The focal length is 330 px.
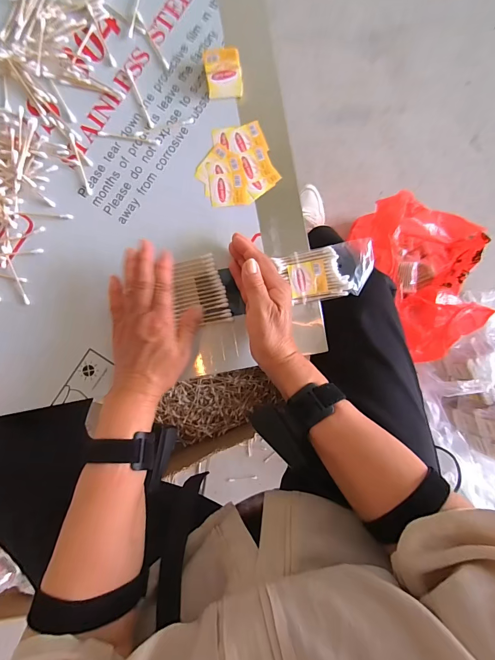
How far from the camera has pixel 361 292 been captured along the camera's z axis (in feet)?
1.328

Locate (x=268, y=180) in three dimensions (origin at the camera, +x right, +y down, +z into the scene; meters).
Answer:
(0.025, -0.184, 0.410)

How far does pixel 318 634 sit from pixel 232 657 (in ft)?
0.165

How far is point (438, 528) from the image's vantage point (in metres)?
0.230

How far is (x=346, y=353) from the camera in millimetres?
404

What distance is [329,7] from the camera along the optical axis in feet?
2.905

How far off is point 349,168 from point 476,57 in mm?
441

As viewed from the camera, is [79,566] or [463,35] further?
[463,35]

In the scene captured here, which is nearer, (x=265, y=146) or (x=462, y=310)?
(x=265, y=146)

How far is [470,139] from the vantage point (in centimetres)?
88.2

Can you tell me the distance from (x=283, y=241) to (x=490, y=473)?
2.515 ft

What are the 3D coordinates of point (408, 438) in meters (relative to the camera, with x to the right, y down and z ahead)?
(0.182, 0.122, 0.374)

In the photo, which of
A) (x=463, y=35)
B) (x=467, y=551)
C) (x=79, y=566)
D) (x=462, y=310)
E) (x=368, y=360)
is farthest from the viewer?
(x=463, y=35)

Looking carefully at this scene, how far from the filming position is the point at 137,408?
1.090ft

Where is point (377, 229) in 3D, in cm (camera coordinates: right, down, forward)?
(26.4, -20.3, 67.3)

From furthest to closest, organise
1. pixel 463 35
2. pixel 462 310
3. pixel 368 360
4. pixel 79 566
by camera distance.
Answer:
pixel 463 35
pixel 462 310
pixel 368 360
pixel 79 566

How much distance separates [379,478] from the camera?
0.918 feet

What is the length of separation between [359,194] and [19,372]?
85.2 centimetres

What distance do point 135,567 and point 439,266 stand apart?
33.30 inches

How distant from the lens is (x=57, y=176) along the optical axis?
1.309 ft

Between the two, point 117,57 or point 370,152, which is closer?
point 117,57

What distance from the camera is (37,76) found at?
0.392 m

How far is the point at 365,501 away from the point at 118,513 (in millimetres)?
216
